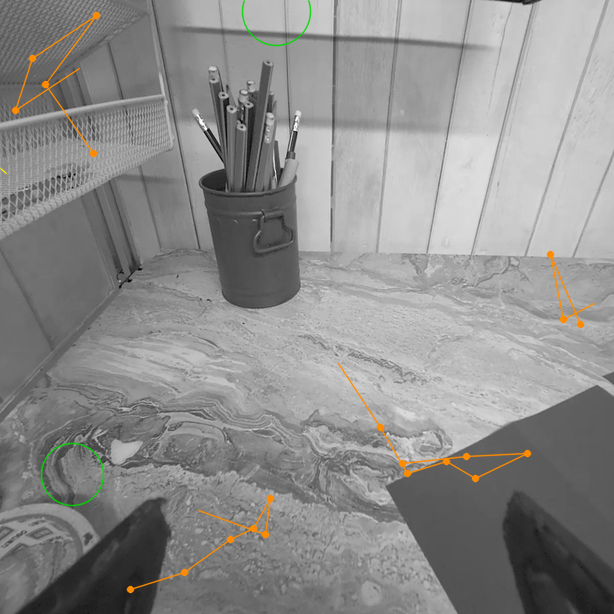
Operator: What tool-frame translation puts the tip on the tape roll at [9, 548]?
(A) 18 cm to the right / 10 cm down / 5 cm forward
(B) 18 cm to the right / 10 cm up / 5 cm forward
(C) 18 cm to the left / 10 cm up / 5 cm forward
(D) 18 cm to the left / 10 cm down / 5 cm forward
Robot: D
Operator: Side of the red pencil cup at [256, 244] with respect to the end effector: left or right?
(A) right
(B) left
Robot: B
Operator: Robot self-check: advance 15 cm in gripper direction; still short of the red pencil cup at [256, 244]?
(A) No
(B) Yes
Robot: B
